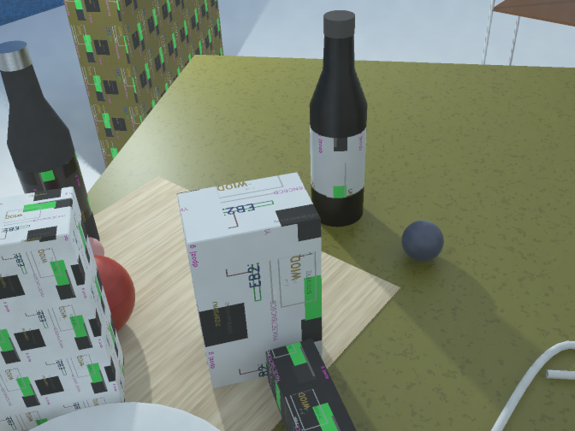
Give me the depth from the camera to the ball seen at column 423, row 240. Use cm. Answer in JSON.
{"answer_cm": 62.2}
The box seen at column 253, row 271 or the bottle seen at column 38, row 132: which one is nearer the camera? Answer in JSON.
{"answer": "box"}
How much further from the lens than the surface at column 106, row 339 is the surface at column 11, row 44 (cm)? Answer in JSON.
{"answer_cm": 7.9}
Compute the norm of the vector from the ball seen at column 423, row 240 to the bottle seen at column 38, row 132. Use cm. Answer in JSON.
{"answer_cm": 38.8}
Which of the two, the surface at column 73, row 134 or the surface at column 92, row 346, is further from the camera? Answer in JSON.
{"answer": "surface at column 73, row 134"}
